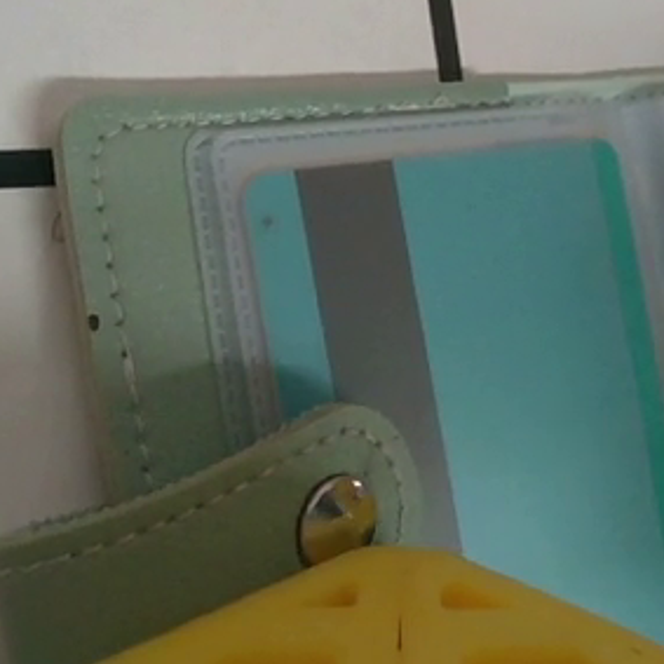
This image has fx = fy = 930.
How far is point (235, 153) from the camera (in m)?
0.10
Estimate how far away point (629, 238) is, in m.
0.13
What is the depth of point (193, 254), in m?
0.10
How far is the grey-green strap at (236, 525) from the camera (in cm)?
8.7
